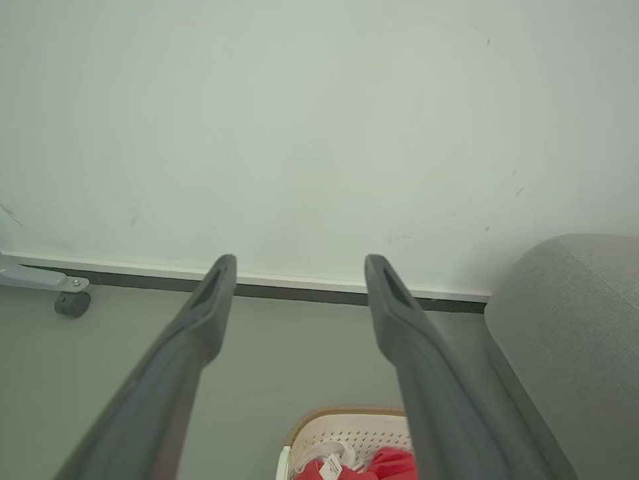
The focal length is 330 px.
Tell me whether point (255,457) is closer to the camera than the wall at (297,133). Yes
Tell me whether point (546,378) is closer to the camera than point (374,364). Yes
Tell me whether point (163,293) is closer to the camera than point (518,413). No
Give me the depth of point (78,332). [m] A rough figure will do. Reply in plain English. Looking through the camera, point (78,332) is about 0.61m away.
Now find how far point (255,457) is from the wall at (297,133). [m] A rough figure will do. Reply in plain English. Straight-line distance, the wall at (297,133) to point (255,457): 0.56m.
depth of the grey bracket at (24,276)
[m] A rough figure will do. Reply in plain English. Along the camera's viewing axis, the grey bracket at (24,276) is 0.60m out.
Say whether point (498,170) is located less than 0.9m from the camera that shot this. Yes
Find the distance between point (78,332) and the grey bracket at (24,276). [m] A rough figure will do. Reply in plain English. The straight-line distance between point (78,332) and the grey bracket at (24,276) is 0.16m.
